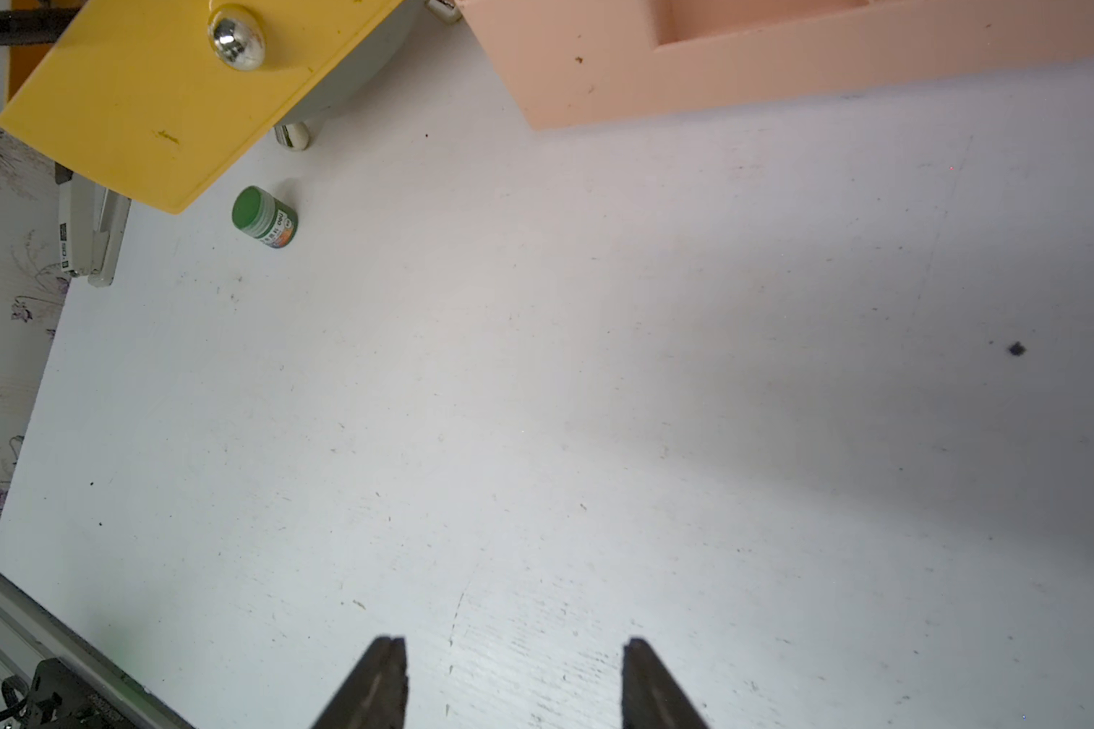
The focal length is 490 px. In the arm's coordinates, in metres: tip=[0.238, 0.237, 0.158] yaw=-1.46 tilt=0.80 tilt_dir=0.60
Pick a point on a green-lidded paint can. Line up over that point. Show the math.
Green-lidded paint can: pixel (265, 216)
Where the gripper would land: (642, 571)
Error right in the picture ≈ -0.256 m
Error up in the picture ≈ 0.222 m
Picture right, in the arm's axes = (cos(yaw), sin(yaw)) = (cos(-1.46), sin(-1.46)) = (0.111, -0.994)
Picture up, in the arm's axes = (-sin(yaw), cos(yaw)) = (0.994, 0.111)
Move = error right × picture right + error up × picture up = -0.256 × (0.111, -0.994) + 0.222 × (0.994, 0.111) = (0.192, 0.279) m
Goal = tip + move = (0.238, 0.237) + (0.192, 0.279) = (0.430, 0.516) m
Distance to move = √(0.192² + 0.279²) = 0.339 m
Lined up to begin with (within 0.02 m)? 0.339 ≥ 0.02, so no
